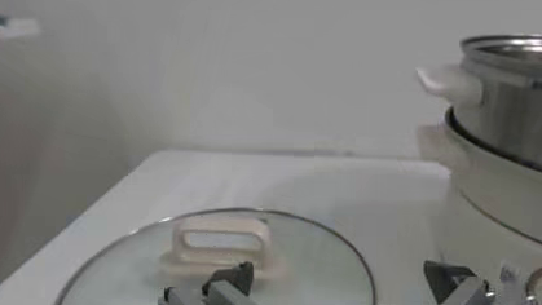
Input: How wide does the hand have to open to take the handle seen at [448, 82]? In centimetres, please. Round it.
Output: 5
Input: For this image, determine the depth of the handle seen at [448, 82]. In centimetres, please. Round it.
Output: 35
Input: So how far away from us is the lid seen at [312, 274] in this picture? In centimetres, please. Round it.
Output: 42
